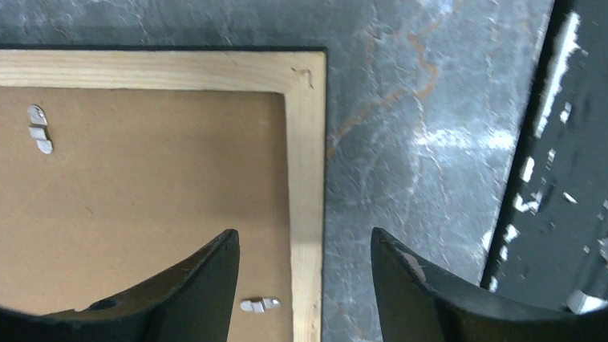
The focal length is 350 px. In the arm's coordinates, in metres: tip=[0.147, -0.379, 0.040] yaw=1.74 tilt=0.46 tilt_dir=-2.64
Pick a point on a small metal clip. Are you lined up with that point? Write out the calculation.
Small metal clip: at (37, 116)
Spot straight below the gripper: (308, 221)
Offset right in the picture ~ -0.129 m
Offset up in the picture ~ 0.044 m
Picture right, in the arm's axes = (cos(yaw), sin(yaw)) = (cos(1.74), sin(1.74)) = (-0.168, 0.986)
Picture up, in the arm's axes = (-sin(yaw), cos(yaw)) = (-0.986, -0.168)
Move = offset right * picture right + offset up * picture up = -0.129 * (-0.168, 0.986) + 0.044 * (-0.986, -0.168) = (-0.022, -0.135) m
New position = tip + move = (0.147, -0.379) + (-0.022, -0.135) = (0.125, -0.514) m
Length of the move = sqrt((-0.022)**2 + (-0.135)**2) = 0.137 m
Lined up (within 0.02 m)? 0.137 >= 0.02, so no
